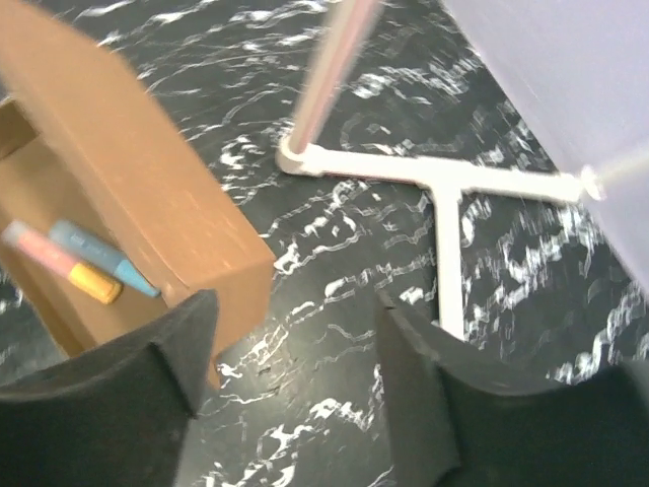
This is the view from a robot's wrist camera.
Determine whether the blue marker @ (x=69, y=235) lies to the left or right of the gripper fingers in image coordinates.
Left.
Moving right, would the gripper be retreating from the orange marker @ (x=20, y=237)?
Yes.
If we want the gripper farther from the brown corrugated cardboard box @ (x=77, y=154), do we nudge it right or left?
Right.
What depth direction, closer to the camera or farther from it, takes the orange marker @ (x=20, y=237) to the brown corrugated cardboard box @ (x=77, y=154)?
Closer.
